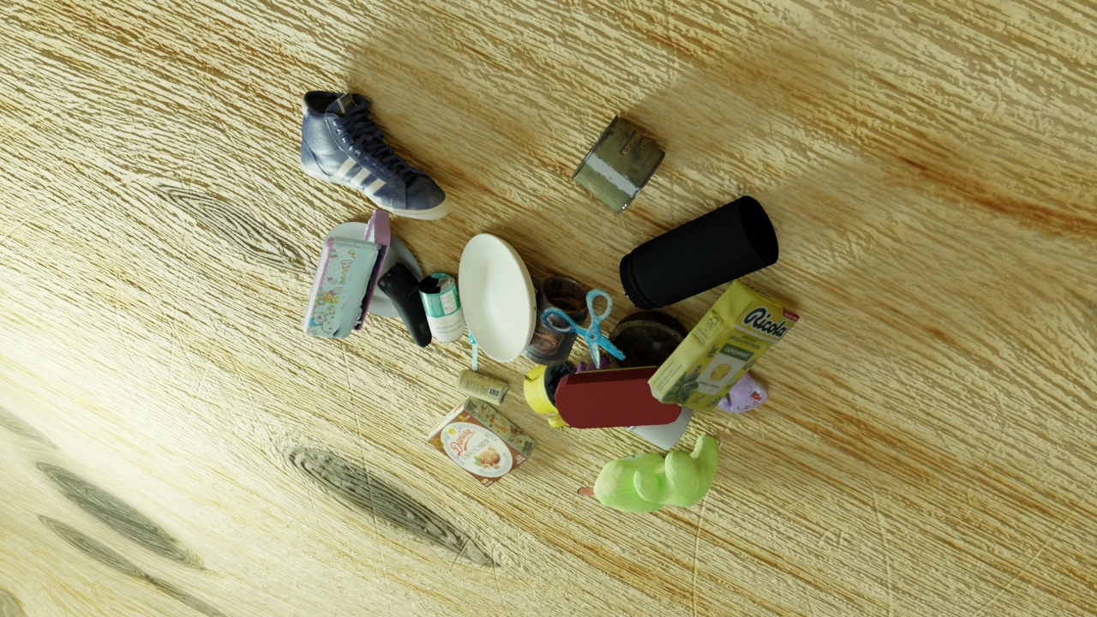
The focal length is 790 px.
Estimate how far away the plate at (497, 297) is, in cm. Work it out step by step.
Endpoints: (479, 233), (514, 360)
Actual span ≈ 18.5 cm
Apparent span = √((514 - 479)² + (360 - 233)²) = 132 px
Distance = focal length × actual span / apparent span = 790 × 18.5 / 132 = 110.7 cm
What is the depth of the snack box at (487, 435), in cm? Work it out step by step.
Endpoints: (448, 413), (517, 467)
Actual span ≈ 15.3 cm
Apparent span = √((517 - 448)² + (467 - 413)²) = 88 px
Distance = focal length × actual span / apparent span = 790 × 15.3 / 88 = 137.4 cm
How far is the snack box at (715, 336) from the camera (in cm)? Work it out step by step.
Endpoints: (770, 296), (676, 404)
Actual span ≈ 17.8 cm
Apparent span = √((770 - 676)² + (404 - 296)²) = 143 px
Distance = focal length × actual span / apparent span = 790 × 17.8 / 143 = 98.3 cm
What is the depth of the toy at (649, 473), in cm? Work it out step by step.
Endpoints: (579, 492), (719, 451)
Actual span ≈ 22.3 cm
Apparent span = √((719 - 579)² + (492 - 451)²) = 146 px
Distance = focal length × actual span / apparent span = 790 × 22.3 / 146 = 120.7 cm
